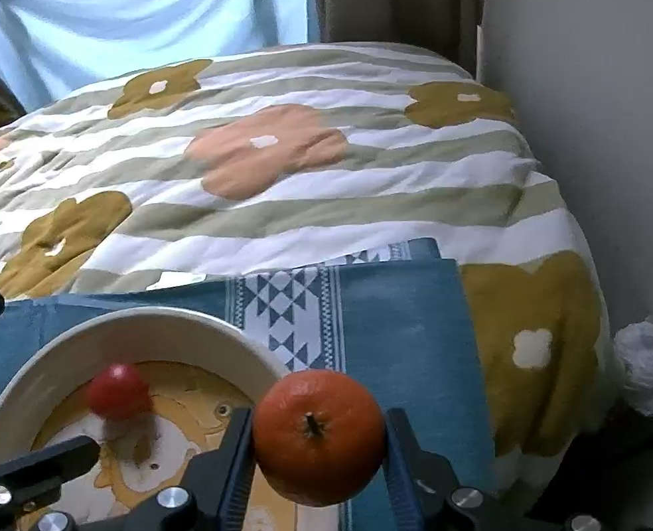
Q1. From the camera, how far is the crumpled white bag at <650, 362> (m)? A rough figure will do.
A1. Depth: 0.46 metres.

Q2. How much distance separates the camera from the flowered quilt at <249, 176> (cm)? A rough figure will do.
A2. I'd estimate 65 centimetres.

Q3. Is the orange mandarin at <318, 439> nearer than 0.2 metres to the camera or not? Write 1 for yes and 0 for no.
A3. 1

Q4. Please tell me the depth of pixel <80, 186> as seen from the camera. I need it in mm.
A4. About 688 millimetres.

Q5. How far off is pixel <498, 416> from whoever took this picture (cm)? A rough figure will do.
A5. 38 centimetres from the camera.

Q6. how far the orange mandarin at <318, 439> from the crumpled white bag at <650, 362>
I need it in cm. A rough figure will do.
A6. Estimated: 63 centimetres.

